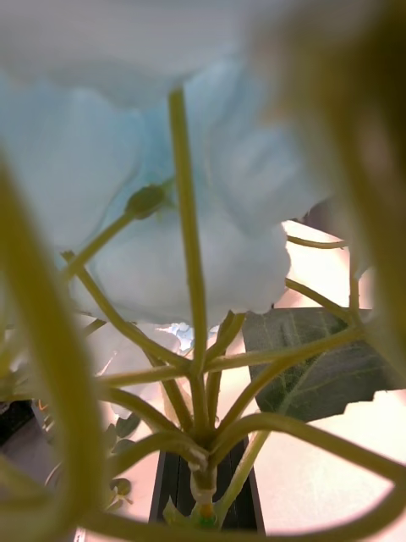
The camera sees the spot at (304, 517) at a depth of 40.3 centimeters.
The photo places the spot at (295, 489) at a depth of 43.0 centimeters.
The distance between the camera and the spot at (323, 289) comes out to 67.6 centimeters.
Looking at the spot at (344, 486) and the spot at (314, 235), the camera sits closer to the spot at (344, 486).
The camera sees the spot at (288, 507) at a depth of 41.9 centimeters.
